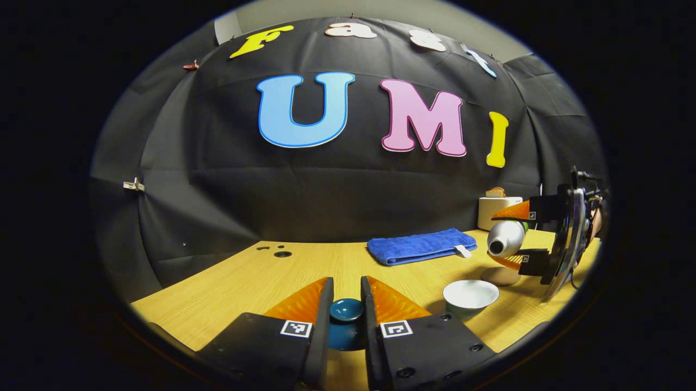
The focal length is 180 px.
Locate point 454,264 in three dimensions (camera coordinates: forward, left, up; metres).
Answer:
(0.347, -0.272, -0.184)

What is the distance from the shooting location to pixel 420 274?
332 millimetres

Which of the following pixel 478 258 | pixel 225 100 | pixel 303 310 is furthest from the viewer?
pixel 225 100

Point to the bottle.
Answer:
[505,239]

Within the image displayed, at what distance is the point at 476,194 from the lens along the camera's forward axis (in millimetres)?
615

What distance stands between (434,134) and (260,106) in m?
0.621

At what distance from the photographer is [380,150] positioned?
21.16 inches

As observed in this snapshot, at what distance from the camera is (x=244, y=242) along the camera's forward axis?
0.582 metres

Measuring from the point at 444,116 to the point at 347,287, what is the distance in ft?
2.291

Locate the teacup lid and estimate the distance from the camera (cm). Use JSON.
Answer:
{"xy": [346, 310], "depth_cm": 9.6}

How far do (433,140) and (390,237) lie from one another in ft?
1.446

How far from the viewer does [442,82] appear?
47.4cm

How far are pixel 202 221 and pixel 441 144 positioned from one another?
96.3cm

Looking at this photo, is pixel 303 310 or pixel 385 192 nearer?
pixel 303 310

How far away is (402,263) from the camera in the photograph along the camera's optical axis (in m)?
0.403

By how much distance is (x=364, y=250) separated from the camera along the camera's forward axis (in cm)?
53.9

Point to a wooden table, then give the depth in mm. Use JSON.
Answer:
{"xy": [272, 277], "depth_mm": 322}

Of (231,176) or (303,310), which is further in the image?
(231,176)

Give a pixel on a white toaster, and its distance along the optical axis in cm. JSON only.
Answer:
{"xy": [494, 207], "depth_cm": 53.2}

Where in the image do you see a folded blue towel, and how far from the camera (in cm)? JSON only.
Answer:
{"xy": [421, 245], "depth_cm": 46.7}

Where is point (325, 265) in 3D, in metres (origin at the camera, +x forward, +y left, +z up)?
(0.414, 0.051, -0.190)

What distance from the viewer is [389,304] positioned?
8.9cm
